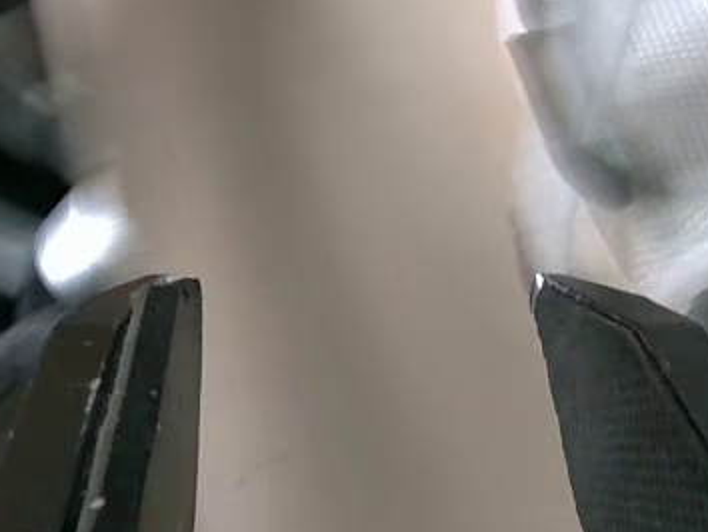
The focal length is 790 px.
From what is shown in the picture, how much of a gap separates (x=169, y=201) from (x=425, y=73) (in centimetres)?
8.6

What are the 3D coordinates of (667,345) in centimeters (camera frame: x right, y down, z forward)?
(2.9, 0.7, 7.6)

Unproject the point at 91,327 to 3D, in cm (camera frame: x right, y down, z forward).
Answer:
(-2.6, 0.6, 7.4)

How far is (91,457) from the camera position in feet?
0.20

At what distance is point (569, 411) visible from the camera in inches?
3.84

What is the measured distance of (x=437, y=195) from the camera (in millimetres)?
198

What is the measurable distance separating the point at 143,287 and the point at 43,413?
0.02m

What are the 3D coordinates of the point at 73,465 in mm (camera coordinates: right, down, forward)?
(-22, 16, 60)

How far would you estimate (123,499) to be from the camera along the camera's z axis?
60mm

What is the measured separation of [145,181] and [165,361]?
0.18 m

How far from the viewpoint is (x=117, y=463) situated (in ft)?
0.20

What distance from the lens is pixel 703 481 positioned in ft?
0.21

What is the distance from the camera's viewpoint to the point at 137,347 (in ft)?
0.24

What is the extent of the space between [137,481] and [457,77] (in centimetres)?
16.2

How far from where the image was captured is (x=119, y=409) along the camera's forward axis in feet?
0.22

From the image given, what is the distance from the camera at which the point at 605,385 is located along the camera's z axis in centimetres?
8.4

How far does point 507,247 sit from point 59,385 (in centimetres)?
13.3
